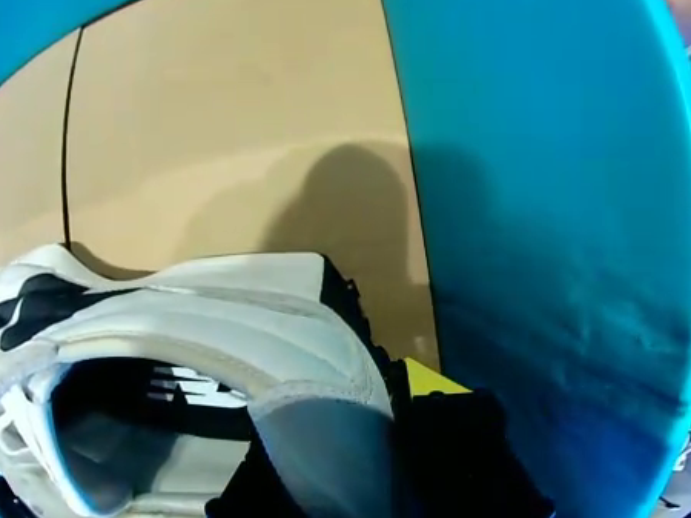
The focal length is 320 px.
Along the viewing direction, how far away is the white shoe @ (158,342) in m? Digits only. 0.074
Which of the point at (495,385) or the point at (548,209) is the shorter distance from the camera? point at (548,209)
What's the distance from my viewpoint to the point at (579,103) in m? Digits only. 0.046
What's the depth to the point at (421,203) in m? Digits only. 0.153
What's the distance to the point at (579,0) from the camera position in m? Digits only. 0.034
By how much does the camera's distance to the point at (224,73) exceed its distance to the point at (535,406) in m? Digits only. 0.060
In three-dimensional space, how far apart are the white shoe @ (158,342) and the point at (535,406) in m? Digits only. 0.112
